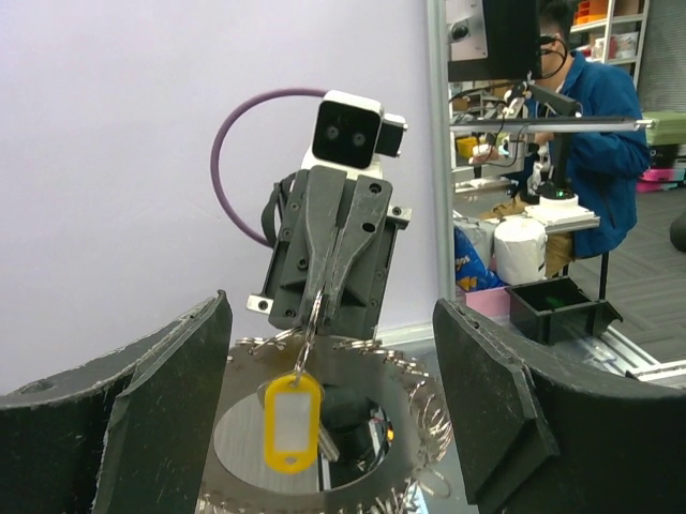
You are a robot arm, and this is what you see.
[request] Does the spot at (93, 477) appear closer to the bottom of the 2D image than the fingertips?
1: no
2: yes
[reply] 2
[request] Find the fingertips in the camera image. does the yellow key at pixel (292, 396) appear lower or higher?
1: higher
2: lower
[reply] 2
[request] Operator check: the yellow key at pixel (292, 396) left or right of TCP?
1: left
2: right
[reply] 1
